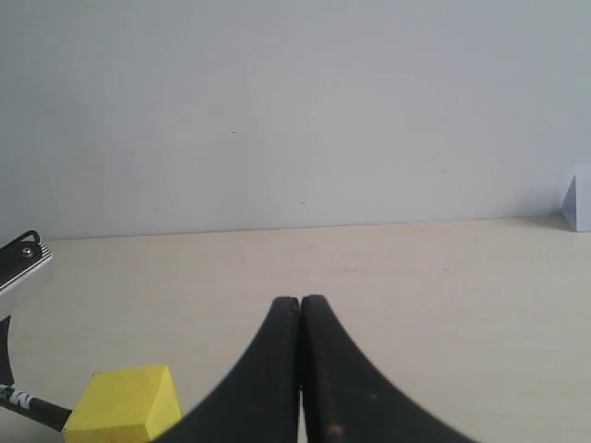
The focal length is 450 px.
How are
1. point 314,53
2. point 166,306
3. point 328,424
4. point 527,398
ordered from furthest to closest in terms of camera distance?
point 314,53 → point 166,306 → point 527,398 → point 328,424

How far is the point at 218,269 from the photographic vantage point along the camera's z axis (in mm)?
604

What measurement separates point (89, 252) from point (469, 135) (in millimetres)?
585

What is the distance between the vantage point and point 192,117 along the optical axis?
666 mm

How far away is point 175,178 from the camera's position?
70.2 centimetres

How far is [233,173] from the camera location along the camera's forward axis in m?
0.689

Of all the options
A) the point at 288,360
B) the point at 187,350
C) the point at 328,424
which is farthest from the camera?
the point at 187,350

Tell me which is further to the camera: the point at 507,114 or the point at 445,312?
the point at 507,114

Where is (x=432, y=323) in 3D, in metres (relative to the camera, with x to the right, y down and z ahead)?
(0.135, 0.118, 0.448)

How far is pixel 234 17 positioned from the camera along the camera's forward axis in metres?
0.617

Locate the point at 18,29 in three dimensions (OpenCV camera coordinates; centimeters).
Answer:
(-39.5, -24.8, 65.7)

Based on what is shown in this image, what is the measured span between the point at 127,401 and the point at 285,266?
321 mm

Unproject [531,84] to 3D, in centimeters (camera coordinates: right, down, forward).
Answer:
(31.2, -15.7, 60.5)

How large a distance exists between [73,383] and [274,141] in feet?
1.295

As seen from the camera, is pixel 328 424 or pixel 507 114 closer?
pixel 328 424

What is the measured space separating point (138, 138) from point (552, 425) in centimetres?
60.9

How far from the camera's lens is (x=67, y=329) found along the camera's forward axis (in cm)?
50.9

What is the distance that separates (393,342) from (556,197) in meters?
0.381

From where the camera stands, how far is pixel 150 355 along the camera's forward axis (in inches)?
17.64

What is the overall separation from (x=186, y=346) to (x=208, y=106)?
13.72 inches

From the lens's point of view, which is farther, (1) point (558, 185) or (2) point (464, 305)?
(1) point (558, 185)

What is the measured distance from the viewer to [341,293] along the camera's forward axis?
0.518 meters

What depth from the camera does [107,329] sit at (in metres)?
0.501
